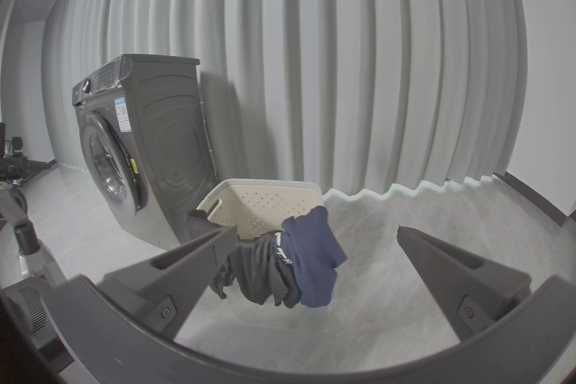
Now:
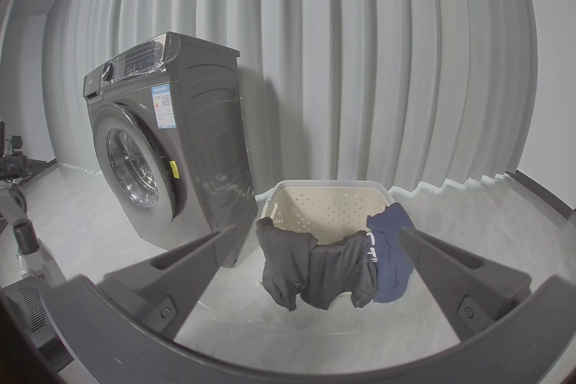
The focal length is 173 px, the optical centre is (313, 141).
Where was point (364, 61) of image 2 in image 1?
[320, 61]
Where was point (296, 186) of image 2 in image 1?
[240, 184]
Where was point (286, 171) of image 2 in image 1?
[252, 170]
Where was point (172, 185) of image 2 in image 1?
[134, 180]
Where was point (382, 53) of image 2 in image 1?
[343, 51]
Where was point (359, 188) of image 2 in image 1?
[299, 189]
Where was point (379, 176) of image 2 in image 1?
[345, 177]
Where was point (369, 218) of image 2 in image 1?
[290, 219]
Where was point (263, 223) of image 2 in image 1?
[191, 213]
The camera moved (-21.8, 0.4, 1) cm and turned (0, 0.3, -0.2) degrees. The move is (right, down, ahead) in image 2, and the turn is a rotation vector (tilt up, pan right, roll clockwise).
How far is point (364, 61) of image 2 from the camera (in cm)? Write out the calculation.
In image 1: (320, 61)
Lens distortion: too large to triangulate
Depth by eye ≈ 77.4 cm
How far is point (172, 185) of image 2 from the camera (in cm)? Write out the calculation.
In image 1: (134, 180)
Lens distortion: too large to triangulate
Depth by eye ≈ 40.3 cm
